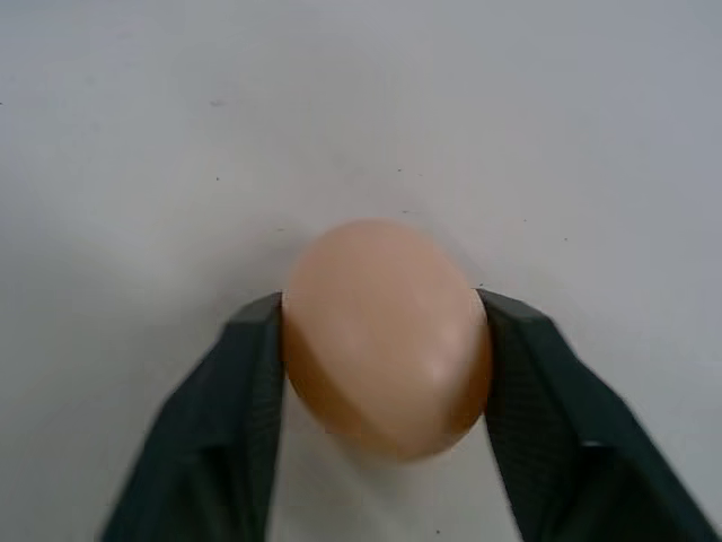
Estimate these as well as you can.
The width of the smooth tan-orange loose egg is 38 millimeters.
